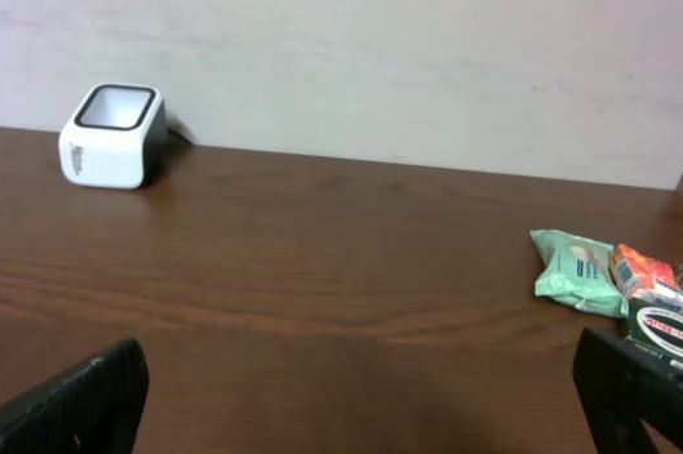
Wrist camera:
grip width for the scanner	118 millimeters
the scanner @ x=112, y=136 ↔ the green packet @ x=577, y=270 distance	480 millimeters
shallower of the scanner and the green packet	The green packet
